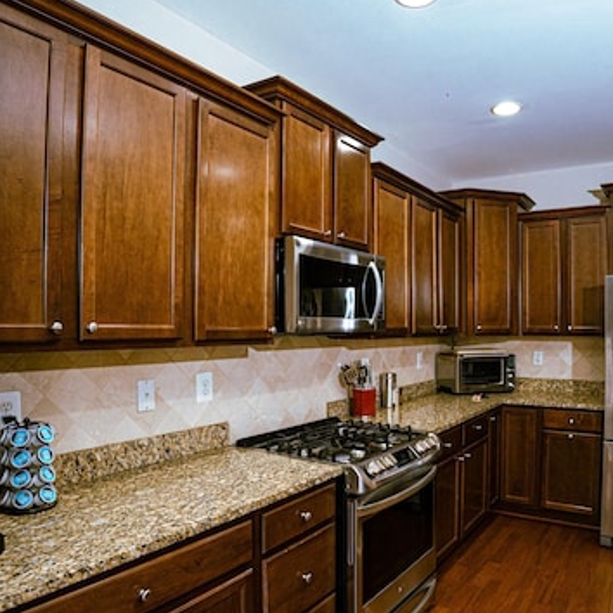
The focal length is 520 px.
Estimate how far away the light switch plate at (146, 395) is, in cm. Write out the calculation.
Edge pixels: (146, 379), (146, 412)
Physical span: about 13.1 cm
Span in pixels = 412 - 379 = 33 px
Distance = focal length * physical span / span in pixels = 520 * 13.1 / 33 = 206.4 cm
